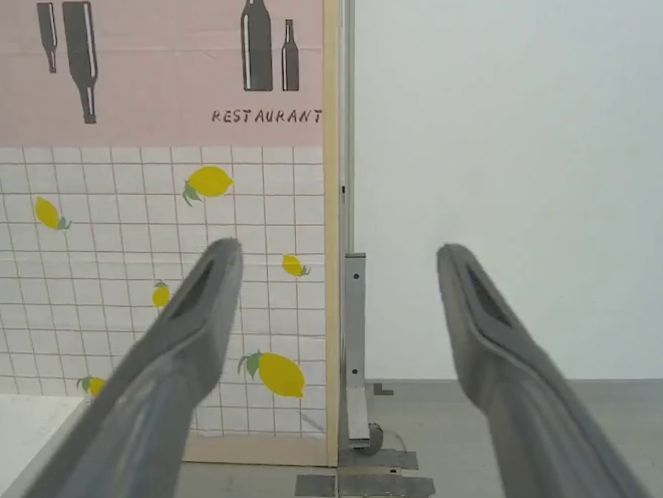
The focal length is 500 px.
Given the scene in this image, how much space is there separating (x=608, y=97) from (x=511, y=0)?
0.233m

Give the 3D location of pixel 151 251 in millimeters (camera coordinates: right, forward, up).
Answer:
(-280, 767, -4)

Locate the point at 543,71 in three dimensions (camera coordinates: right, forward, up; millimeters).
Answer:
(353, 806, 295)

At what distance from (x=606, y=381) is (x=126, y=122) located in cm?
99.8

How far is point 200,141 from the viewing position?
0.707 meters

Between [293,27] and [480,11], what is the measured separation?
332 millimetres

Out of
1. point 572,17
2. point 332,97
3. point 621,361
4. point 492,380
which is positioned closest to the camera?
point 492,380

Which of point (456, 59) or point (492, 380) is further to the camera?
point (456, 59)

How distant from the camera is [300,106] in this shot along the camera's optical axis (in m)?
0.684

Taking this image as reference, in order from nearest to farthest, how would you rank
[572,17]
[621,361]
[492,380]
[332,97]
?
[492,380] → [332,97] → [572,17] → [621,361]

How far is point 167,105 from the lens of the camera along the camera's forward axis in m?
0.694

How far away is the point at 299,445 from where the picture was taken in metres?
0.859

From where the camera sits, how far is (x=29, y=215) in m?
0.757

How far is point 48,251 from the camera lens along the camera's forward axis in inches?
30.55

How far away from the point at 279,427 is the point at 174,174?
0.455m

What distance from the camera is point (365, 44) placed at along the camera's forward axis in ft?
2.639

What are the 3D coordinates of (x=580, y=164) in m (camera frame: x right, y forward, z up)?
(0.433, 0.855, 0.148)

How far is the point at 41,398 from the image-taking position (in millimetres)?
864

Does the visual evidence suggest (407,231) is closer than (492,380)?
No

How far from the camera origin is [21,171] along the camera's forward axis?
0.734 metres

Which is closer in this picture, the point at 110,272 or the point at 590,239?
the point at 110,272

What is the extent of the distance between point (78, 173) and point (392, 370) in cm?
67.8

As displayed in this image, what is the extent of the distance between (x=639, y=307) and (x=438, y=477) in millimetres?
489
